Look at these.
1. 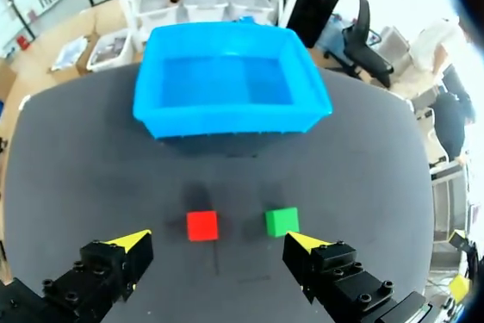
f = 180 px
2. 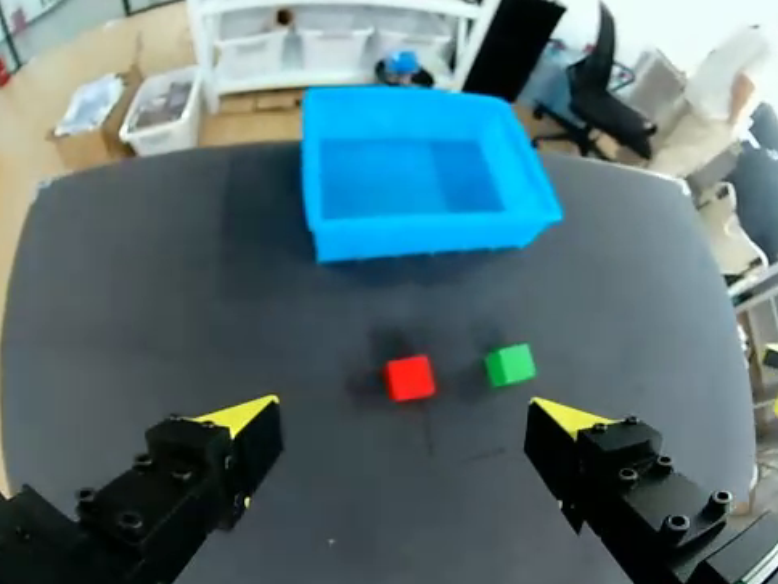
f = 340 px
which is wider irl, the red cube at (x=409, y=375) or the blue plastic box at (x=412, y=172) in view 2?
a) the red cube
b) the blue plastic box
b
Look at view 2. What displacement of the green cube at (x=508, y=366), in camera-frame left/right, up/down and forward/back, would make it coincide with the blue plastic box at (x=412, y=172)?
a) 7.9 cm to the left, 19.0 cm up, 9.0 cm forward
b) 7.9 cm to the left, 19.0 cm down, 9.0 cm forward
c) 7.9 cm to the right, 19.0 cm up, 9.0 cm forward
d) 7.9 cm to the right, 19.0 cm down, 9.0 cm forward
a
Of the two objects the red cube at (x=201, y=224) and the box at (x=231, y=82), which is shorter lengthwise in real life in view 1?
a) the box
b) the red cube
b
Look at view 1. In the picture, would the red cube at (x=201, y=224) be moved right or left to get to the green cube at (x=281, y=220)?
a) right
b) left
a
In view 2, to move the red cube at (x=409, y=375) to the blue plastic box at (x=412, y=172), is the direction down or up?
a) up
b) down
a
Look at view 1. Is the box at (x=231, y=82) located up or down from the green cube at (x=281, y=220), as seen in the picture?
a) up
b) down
a
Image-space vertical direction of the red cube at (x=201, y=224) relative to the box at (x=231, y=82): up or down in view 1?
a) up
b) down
b
